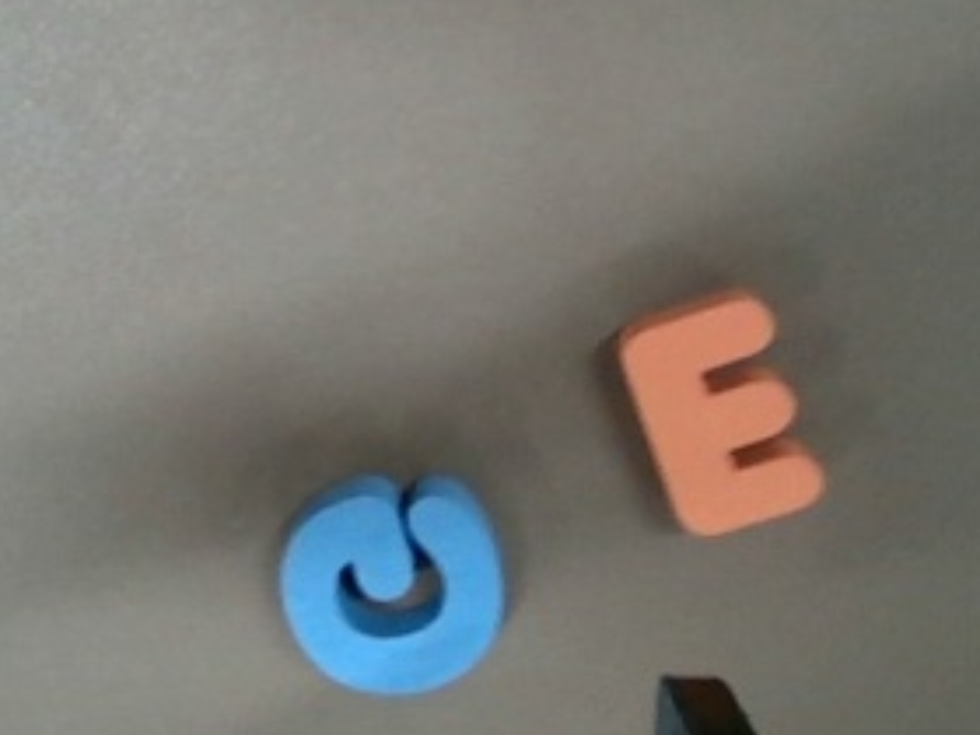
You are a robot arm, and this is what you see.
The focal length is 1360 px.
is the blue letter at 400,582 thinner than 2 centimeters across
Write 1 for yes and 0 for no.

0

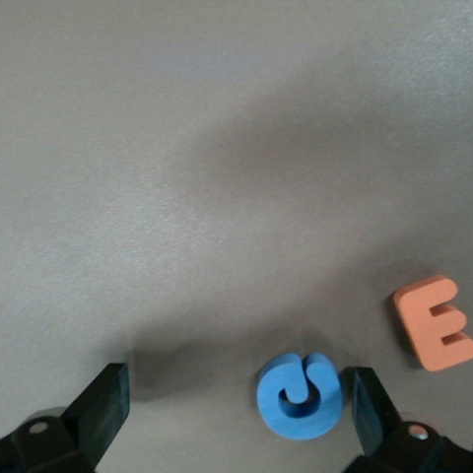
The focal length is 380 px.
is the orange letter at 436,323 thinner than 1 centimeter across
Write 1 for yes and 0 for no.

0

